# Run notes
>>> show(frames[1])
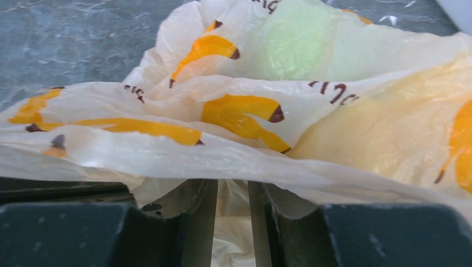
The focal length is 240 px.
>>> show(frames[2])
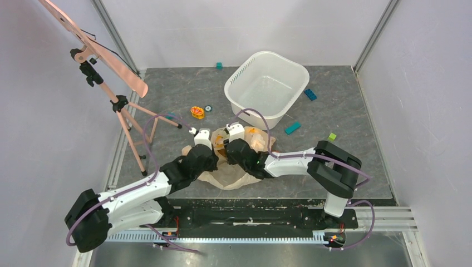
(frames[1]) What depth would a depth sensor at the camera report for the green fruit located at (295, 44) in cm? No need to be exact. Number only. 13
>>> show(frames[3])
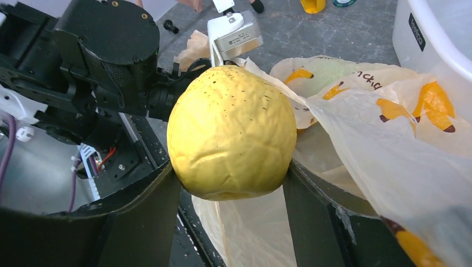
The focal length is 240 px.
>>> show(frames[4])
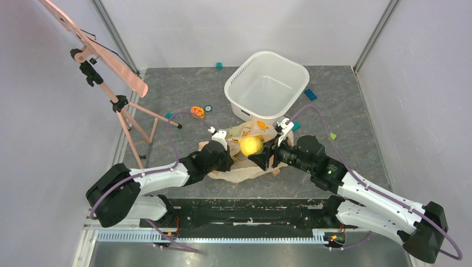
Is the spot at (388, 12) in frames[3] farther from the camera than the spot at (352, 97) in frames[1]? Yes.
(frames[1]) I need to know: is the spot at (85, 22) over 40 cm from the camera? No.
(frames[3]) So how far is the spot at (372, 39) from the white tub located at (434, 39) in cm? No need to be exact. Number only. 20
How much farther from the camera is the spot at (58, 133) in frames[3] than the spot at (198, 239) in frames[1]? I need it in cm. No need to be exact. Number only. 29
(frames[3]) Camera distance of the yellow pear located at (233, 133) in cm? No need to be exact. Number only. 10
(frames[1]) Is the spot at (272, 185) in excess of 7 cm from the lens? Yes.
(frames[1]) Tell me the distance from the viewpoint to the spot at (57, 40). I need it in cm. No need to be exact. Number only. 24
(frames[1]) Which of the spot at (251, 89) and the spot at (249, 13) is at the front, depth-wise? spot at (251, 89)
